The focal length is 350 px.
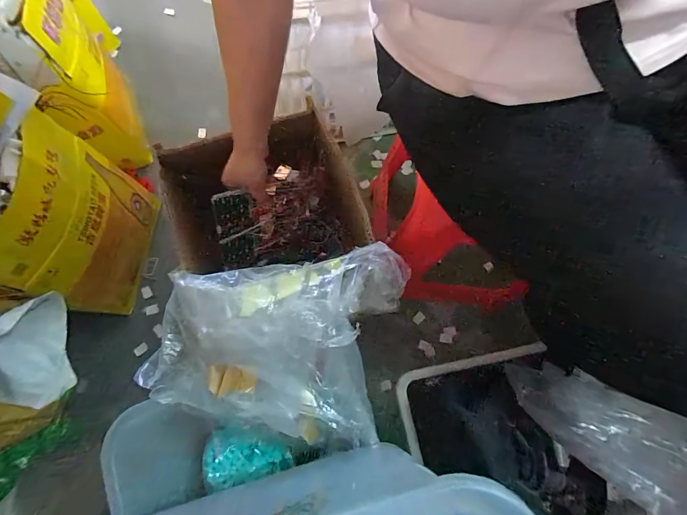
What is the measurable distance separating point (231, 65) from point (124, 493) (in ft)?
1.979

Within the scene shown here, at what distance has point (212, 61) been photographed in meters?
1.577

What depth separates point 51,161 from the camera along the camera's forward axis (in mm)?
551

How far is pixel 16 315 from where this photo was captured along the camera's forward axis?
0.485 metres

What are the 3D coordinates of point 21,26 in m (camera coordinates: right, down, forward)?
(-0.545, -0.391, 0.587)

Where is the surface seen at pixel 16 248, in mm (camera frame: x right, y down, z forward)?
(-485, -14, 515)

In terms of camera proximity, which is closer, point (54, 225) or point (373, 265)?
point (373, 265)

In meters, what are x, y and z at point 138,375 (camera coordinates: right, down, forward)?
(-0.297, 0.172, 0.505)

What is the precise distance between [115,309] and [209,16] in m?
1.379

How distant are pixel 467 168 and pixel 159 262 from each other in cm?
77.9

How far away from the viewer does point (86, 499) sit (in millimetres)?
818

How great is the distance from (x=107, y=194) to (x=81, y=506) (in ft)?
2.390

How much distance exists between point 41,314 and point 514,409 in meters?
0.776

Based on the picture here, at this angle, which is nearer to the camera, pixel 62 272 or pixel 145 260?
pixel 62 272

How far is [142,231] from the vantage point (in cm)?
82.8

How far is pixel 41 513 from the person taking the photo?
2.508 ft

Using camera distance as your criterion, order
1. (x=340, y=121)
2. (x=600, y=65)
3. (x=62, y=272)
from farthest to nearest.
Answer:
1. (x=340, y=121)
2. (x=62, y=272)
3. (x=600, y=65)

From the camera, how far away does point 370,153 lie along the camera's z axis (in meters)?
0.973

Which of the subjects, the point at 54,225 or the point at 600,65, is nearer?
the point at 600,65

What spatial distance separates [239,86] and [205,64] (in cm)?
141.8

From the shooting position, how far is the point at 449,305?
0.849m

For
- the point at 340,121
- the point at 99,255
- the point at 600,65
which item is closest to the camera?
the point at 600,65

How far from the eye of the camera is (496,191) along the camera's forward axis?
438 mm
